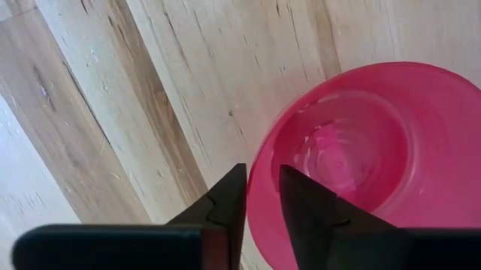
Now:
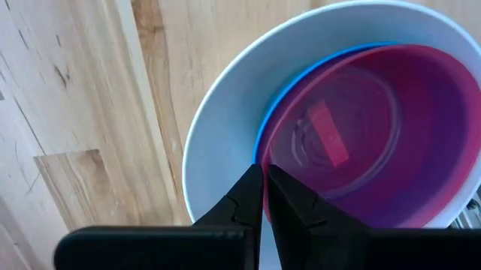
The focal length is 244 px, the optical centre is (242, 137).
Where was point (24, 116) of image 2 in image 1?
out of view
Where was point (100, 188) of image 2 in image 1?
out of view
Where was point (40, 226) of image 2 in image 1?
out of view
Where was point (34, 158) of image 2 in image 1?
out of view
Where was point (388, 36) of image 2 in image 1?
out of view
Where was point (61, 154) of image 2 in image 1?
out of view
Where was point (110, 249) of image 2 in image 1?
on the gripper
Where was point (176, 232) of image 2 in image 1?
on the gripper
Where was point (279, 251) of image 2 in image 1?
on the gripper
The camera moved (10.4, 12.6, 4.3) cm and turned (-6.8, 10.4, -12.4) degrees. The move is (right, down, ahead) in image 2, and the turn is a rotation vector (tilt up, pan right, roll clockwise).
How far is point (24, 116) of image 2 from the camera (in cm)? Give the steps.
Match in image 1: out of view, so can't triangulate
Estimated depth ≈ 15.8 cm
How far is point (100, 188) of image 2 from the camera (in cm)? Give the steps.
Match in image 1: out of view, so can't triangulate
Estimated depth ≈ 18.5 cm
